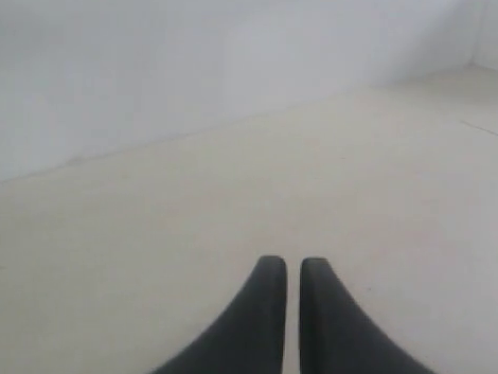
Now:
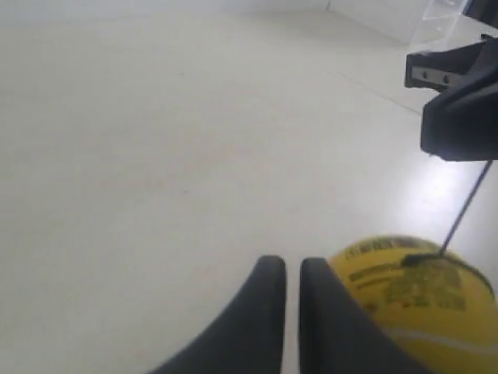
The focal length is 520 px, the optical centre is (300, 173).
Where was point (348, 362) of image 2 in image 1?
on the gripper
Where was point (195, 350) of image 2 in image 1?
on the gripper
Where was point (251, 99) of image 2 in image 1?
[411, 172]
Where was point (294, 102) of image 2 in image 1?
[454, 170]
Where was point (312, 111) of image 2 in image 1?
[474, 179]
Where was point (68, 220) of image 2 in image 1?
hidden
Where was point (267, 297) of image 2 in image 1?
on the gripper
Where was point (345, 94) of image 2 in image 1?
out of view
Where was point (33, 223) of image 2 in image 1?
hidden
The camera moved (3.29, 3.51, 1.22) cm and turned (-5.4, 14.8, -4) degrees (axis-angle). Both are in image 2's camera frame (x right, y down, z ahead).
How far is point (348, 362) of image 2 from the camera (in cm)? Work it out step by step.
Match in image 1: it moves with the camera, so can't triangulate
Depth by eye ≈ 7.3 cm
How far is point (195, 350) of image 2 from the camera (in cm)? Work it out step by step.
Match in image 1: it moves with the camera, so can't triangulate
Depth by eye ≈ 7.6 cm
